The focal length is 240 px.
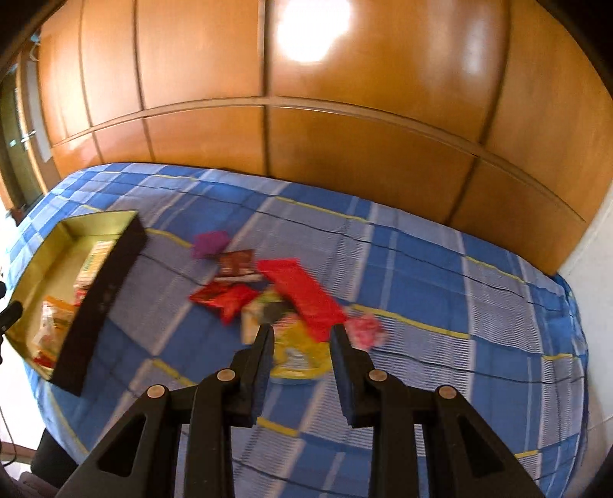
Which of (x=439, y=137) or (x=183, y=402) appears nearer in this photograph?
(x=183, y=402)

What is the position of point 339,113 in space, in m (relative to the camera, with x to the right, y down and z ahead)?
(0.064, -0.257, 0.331)

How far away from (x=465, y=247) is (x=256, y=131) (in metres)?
0.45

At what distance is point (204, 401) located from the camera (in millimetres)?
61

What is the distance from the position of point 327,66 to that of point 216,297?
1.240 ft

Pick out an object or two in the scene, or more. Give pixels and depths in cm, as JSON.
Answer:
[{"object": "long red pack", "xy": [302, 295], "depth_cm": 24.6}, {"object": "purple pack", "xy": [208, 243], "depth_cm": 27.6}, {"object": "yellow bag", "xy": [302, 354], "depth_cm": 19.9}]

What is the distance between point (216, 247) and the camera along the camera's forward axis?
0.27 metres

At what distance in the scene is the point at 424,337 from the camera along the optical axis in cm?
23.8

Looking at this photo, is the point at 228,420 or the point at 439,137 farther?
the point at 439,137

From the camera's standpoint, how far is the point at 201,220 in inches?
13.58

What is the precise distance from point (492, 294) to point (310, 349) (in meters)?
0.30

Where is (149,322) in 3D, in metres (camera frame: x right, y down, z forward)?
(-0.178, 0.064, 0.229)

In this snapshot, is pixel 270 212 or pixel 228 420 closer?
pixel 228 420

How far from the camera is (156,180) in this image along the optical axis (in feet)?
1.44

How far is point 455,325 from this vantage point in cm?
24.7

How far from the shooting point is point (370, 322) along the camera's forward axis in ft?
0.74

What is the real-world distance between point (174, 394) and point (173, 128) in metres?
0.60

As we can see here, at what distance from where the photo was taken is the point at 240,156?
1.488 feet
